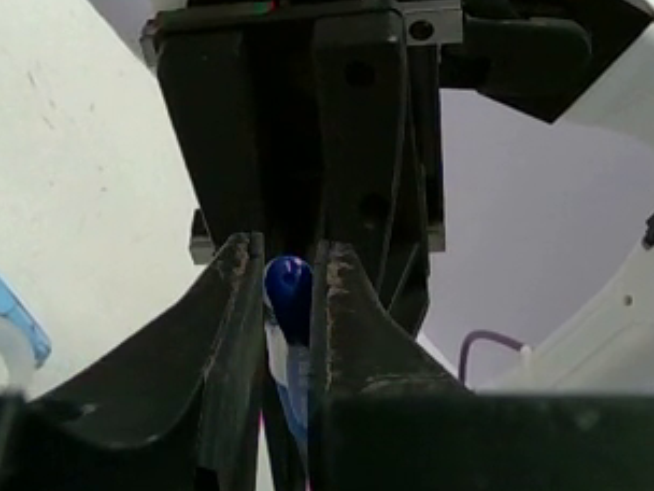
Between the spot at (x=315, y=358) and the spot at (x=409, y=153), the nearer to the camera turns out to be the spot at (x=315, y=358).
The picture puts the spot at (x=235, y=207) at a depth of 8.3 in.
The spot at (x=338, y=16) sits 7.7 in from the camera.
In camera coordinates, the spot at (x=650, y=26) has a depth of 12.0 in.
